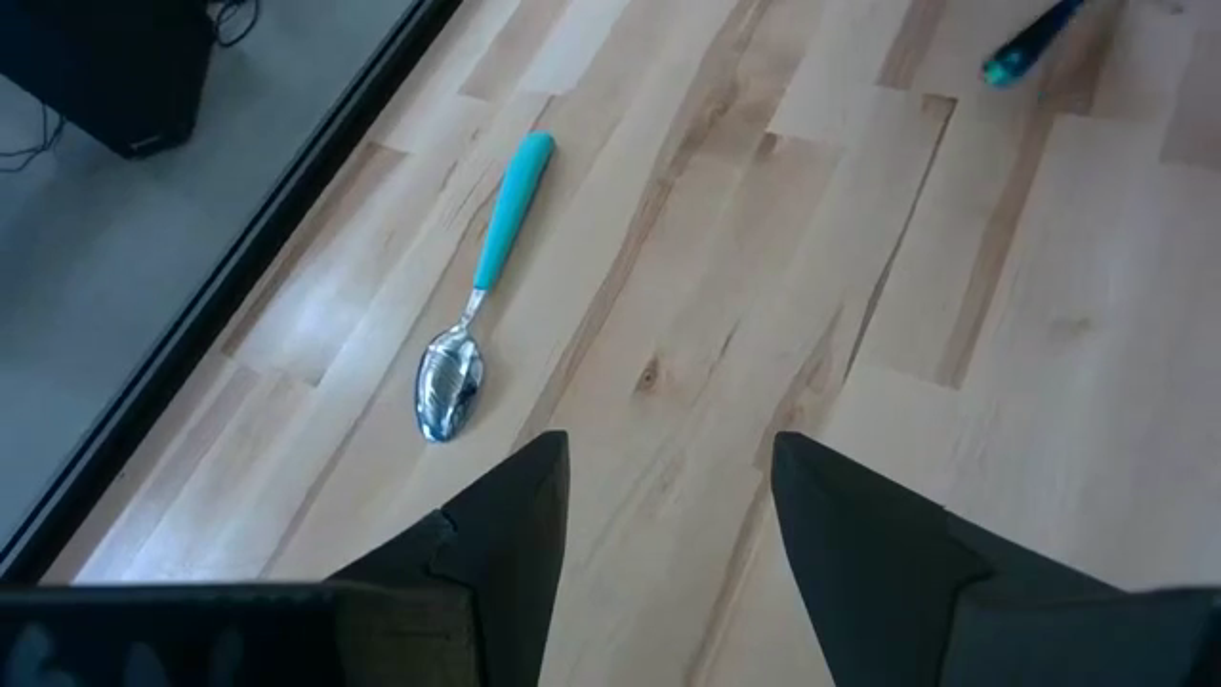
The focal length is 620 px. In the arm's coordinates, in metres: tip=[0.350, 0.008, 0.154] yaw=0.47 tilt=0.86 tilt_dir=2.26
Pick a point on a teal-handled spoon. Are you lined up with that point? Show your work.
Teal-handled spoon: pixel (487, 287)
Spot straight below the gripper: (742, 577)
Error right in the image ≈ -0.124 m
Error up in the image ≈ 0.155 m
Image right, in the arm's axes = (cos(yaw), sin(yaw)) = (cos(0.47), sin(0.47)) = (0.892, 0.453)
Image up, in the arm's axes = (-sin(yaw), cos(yaw)) = (-0.453, 0.892)
Move = error right × image right + error up × image up = -0.124 × (0.892, 0.453) + 0.155 × (-0.453, 0.892) = (-0.181, 0.082) m
Goal = tip + move = (0.350, 0.008) + (-0.181, 0.082) = (0.169, 0.090) m
Length of the move = √((-0.181)² + 0.082²) = 0.199 m
Lined up (within 0.02 m)? 0.199 ≥ 0.02, so no
